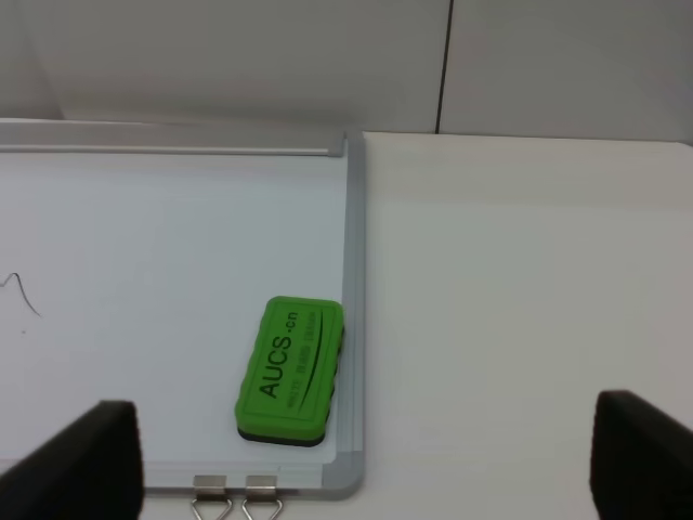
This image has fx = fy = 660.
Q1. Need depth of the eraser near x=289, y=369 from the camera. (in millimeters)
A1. 439 millimeters.

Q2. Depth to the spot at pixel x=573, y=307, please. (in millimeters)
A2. 507 millimeters.

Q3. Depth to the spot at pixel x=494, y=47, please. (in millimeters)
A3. 627 millimeters.

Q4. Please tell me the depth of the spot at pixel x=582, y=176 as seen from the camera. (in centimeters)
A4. 62.1 centimeters.

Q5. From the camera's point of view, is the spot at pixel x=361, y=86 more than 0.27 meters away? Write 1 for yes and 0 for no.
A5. 1

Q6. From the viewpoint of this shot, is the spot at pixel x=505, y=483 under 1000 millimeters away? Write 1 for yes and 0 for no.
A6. 1

